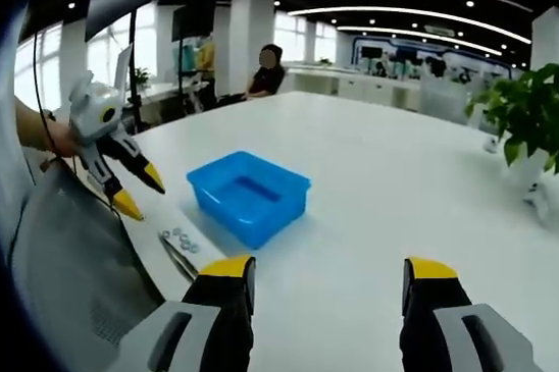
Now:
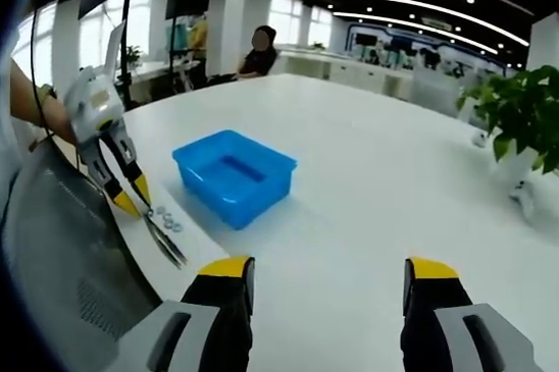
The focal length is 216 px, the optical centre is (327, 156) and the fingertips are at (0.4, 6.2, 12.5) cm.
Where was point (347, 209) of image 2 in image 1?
[362, 224]
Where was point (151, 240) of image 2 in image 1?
[169, 260]
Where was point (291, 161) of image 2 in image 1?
[305, 180]
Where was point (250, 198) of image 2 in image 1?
[266, 218]
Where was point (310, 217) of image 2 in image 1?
[324, 234]
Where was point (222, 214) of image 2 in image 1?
[239, 235]
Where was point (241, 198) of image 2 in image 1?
[257, 218]
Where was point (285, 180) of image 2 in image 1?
[300, 199]
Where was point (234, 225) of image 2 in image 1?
[251, 245]
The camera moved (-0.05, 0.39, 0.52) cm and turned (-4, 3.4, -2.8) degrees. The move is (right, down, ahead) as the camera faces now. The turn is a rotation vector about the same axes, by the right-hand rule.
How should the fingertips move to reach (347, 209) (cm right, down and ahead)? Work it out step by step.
Match in image 1: (362, 224)
Lens distortion: small
With the camera's turn undone = (362, 224) rotated by (4, -3.4, 2.8) degrees = (346, 209)
Parallax in x = 346 - 347 = -1 px, too small to triangulate
Depth by eye ≈ 30.6 cm
Right of the camera ≈ 2.9 cm
Down from the camera ≈ 7.7 cm
From the fingertips = (right, down, depth) - fingertips = (2.9, 7.7, 30.6) - (0.4, 6.2, 12.5) = (2.5, 1.5, 18.1) cm
Is that point where the fingertips would close? no
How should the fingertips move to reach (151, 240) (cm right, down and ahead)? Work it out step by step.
Match in image 1: (169, 260)
Lens distortion: too large to triangulate
Depth by eye ≈ 18.6 cm
Right of the camera ≈ -21.8 cm
Down from the camera ≈ 10.5 cm
From the fingertips = (right, down, depth) - fingertips = (-21.8, 10.5, 18.6) - (0.4, 6.2, 12.5) = (-22.2, 4.3, 6.1) cm
Is that point where the fingertips would close? no
